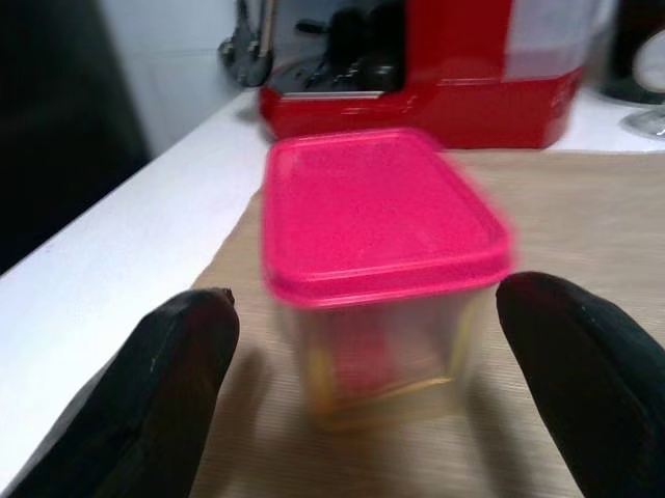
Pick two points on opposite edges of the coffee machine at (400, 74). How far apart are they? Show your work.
True size ≈ 27.8 cm
Opposite edges: (232, 74), (581, 74)
Apparent size = 581 - 232 = 349 px
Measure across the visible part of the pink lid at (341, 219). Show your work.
True size ≈ 6.7 cm
Opposite edges: (262, 227), (486, 205)
Apparent size = sqrt((486 - 262)^2 + (227 - 205)^2) = 225 px
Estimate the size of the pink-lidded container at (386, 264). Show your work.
True size ≈ 11.2 cm
Opposite edges: (374, 131), (401, 419)
Apparent size = sqrt((401 - 374)^2 + (419 - 131)^2) = 289 px
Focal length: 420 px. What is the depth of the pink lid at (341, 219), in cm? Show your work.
Depth = focal length * true size / apparent size = 420 * 6.7 / 225 = 12.5 cm
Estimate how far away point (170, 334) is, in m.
0.071
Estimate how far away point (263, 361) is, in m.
0.166
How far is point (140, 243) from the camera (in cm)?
25.5
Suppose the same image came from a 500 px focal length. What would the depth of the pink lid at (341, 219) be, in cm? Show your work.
Depth = focal length * true size / apparent size = 500 * 6.7 / 225 = 14.9 cm
